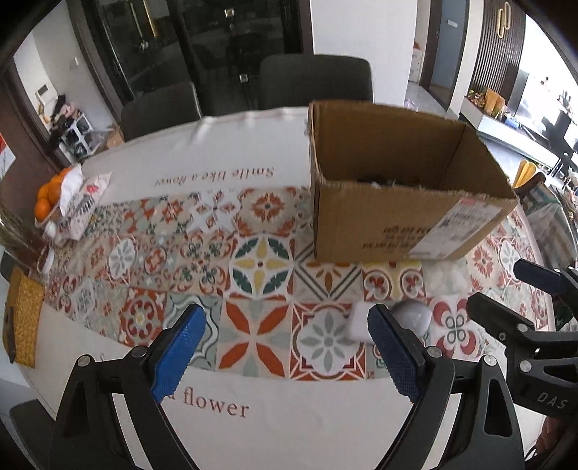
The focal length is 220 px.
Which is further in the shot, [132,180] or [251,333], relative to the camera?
[132,180]

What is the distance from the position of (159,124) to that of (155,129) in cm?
2.7

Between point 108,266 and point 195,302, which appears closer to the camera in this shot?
point 195,302

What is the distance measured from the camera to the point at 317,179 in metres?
0.166

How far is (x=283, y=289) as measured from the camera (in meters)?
0.281

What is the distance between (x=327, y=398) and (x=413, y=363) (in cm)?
19.8

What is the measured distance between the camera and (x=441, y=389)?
47mm

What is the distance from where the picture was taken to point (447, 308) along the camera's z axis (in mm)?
239

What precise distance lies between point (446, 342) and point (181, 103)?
0.848 m

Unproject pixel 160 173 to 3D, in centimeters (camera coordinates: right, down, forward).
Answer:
(-28.9, -16.6, 43.3)

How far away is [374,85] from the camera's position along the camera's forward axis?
1.037 metres

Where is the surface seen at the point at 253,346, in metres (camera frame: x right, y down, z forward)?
(-0.041, 0.122, 0.249)

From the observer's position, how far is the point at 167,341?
0.076m

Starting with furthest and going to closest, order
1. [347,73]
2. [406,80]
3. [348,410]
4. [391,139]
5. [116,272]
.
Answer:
1. [406,80]
2. [347,73]
3. [116,272]
4. [391,139]
5. [348,410]

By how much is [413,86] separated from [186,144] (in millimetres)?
3468

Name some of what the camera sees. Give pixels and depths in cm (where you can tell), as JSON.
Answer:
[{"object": "cube", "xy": [359, 321], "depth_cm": 22.4}, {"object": "yellow mat", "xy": [24, 318]}]

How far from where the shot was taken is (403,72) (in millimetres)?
903

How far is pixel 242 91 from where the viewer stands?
4.049 feet
